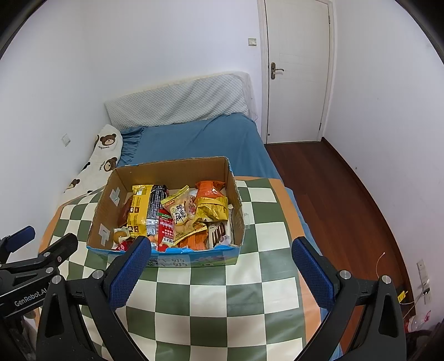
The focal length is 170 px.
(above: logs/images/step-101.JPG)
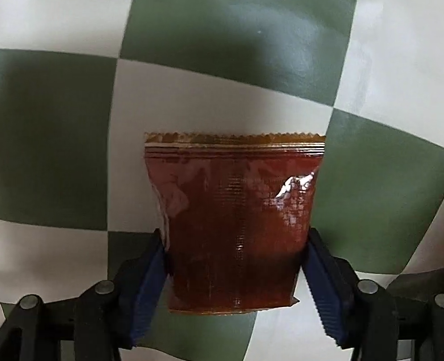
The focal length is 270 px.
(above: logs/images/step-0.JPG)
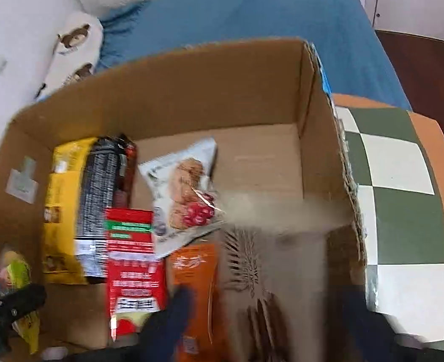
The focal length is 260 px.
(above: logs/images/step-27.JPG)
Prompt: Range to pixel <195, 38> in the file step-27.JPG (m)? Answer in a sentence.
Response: I'd estimate 0.949 metres.

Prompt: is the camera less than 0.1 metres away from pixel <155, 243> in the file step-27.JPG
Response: no

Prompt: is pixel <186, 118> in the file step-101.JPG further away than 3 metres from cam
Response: no

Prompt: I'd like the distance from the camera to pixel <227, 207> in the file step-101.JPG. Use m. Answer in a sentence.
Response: It's about 0.404 metres away.

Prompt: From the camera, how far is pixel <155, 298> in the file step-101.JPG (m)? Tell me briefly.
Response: Approximately 0.313 metres.

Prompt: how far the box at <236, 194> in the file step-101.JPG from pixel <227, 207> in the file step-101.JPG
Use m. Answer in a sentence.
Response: They're about 0.041 metres apart.

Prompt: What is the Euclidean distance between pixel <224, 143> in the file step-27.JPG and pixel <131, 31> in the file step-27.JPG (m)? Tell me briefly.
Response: About 1.244 metres, straight-line.

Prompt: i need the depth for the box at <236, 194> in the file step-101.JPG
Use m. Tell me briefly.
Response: Looks like 0.386 metres.

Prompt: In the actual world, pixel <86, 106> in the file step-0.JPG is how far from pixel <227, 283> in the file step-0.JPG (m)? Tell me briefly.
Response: roughly 0.089 metres

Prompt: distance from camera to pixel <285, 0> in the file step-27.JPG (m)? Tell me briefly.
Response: 0.916 metres, roughly.

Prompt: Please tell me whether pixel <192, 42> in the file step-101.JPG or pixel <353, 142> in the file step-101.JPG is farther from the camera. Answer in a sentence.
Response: It would be pixel <353, 142> in the file step-101.JPG.

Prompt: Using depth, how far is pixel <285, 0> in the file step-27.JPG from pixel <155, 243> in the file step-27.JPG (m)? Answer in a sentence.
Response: I get 1.133 metres.

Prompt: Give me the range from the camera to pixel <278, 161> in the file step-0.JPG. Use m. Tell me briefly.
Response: Looks like 0.090 metres.

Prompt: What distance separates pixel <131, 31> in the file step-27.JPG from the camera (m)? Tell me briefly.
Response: 1.140 metres.

